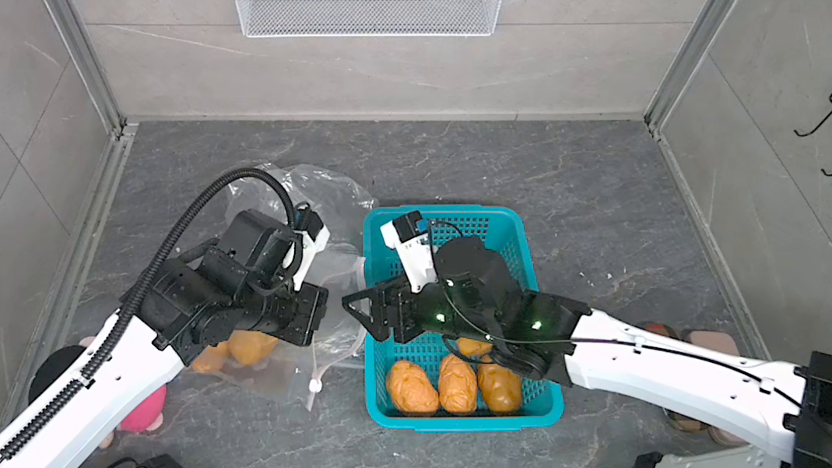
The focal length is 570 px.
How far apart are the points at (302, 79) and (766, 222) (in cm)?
89.2
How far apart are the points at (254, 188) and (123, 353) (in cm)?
58.8
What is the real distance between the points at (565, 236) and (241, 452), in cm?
66.2
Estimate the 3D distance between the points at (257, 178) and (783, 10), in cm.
89.9
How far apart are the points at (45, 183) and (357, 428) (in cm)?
68.3
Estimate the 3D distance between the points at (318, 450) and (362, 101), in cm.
69.1
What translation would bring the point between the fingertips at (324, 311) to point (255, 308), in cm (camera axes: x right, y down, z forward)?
-6.1, -4.1, -15.5
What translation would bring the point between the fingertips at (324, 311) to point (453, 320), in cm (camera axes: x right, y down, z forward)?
15.0, -1.2, -9.1
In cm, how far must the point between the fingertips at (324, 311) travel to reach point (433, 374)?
21.5
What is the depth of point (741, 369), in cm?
46.7
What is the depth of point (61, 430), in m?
0.424
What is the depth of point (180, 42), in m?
1.116
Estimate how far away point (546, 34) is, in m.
1.101
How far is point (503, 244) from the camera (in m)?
0.957
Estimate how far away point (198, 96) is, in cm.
122.5
